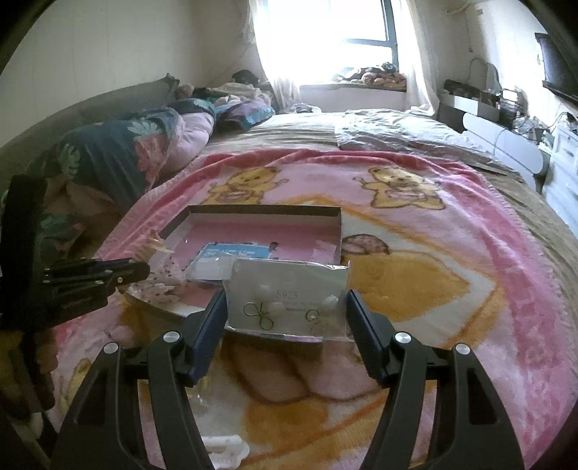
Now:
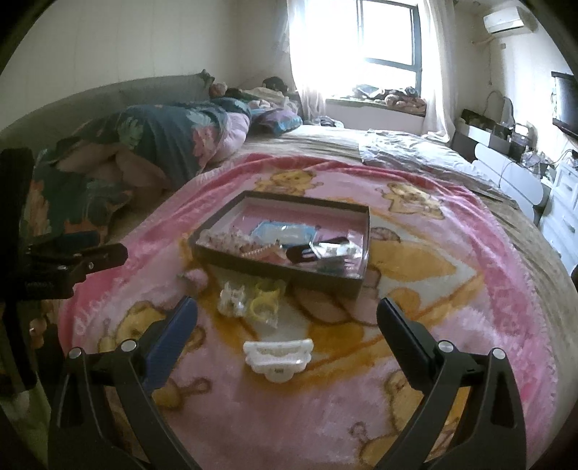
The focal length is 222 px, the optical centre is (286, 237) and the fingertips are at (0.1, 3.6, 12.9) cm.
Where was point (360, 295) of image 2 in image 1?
[325, 353]
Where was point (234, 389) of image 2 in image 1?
out of view
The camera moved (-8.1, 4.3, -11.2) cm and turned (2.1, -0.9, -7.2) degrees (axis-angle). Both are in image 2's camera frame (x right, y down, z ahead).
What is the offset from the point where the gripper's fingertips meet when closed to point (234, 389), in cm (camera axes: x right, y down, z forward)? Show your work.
In image 1: out of view, so can't triangulate
Depth by eye ≈ 19.4 cm
Right of the camera ≈ -5.6 cm
Down from the camera ≈ 16.4 cm
Offset = (right, down, depth) − fingertips = (-5.6, 16.4, 19.4) − (0.1, 3.6, 12.9) = (-5.7, 12.8, 6.5) cm
Between the fingers? no
